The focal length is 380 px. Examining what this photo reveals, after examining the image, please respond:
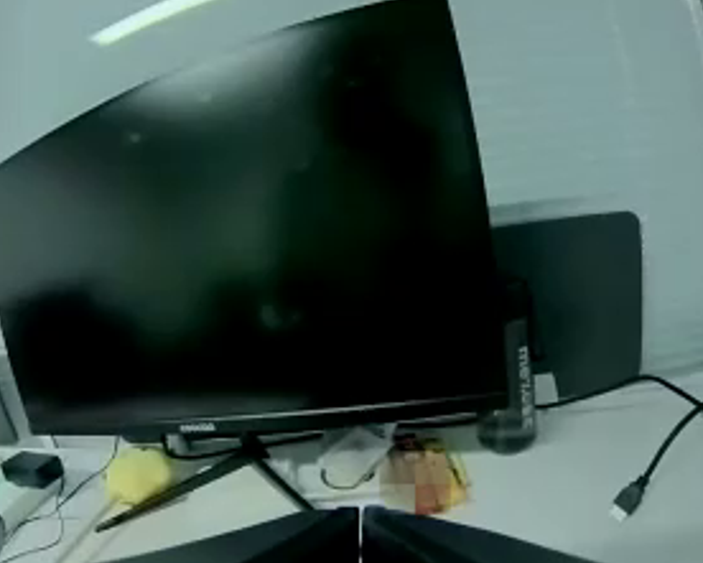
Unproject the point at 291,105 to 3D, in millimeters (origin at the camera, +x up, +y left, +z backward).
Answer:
(147, 50, -310)

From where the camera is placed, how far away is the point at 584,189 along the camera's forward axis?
1.537 ft

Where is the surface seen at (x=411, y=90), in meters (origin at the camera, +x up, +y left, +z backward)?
(0.153, -0.046, -0.292)

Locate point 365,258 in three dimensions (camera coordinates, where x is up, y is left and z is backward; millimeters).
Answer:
(19, -11, -313)

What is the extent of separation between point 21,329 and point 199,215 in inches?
12.36

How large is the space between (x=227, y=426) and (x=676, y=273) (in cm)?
63.1

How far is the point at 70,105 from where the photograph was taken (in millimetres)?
536

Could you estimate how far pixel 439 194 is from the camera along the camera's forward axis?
297 millimetres

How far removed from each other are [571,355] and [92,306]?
576 millimetres

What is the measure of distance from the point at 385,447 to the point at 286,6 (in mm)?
586

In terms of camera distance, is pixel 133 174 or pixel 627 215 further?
pixel 627 215

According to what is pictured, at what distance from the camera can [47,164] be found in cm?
36.8

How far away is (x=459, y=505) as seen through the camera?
32.9cm

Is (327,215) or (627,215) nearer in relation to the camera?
(327,215)

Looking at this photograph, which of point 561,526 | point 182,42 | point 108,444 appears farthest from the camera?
point 108,444

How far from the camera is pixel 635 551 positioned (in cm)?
22.0

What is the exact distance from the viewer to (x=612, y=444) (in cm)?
35.8

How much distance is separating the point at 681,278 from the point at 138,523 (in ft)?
2.630

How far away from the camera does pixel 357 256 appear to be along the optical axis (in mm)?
314

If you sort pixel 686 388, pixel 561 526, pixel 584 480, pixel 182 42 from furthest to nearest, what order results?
pixel 182 42
pixel 686 388
pixel 584 480
pixel 561 526

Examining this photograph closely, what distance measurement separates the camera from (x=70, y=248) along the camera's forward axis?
1.221 ft

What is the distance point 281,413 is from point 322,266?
145 millimetres

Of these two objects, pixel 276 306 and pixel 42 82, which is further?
pixel 42 82
